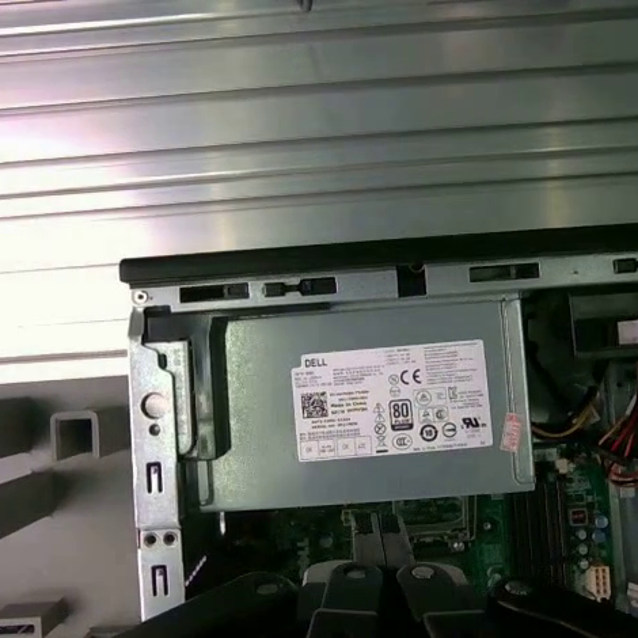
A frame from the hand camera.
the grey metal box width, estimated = 3.0 in
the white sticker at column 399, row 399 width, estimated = 1.7 in
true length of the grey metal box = 4.7 in
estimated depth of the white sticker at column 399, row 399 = 8.4 in
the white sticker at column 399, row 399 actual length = 3.0 in
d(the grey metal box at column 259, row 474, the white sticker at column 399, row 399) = 2.5 in
